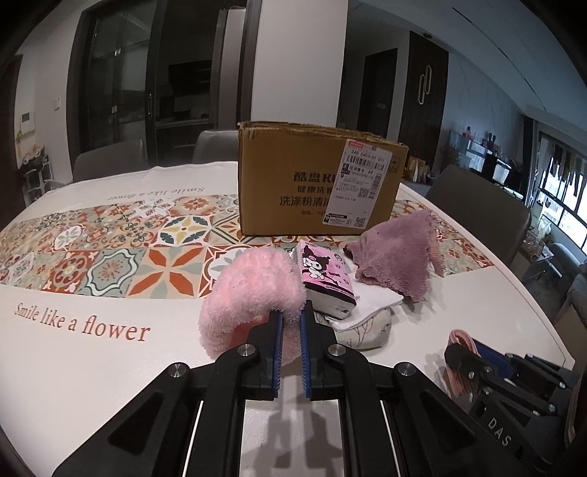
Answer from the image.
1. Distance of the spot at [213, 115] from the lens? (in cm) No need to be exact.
143
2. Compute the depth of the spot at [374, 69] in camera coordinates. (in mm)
2366
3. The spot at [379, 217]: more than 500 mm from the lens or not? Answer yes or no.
no
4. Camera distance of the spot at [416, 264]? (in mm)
211
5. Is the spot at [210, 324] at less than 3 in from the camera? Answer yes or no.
no
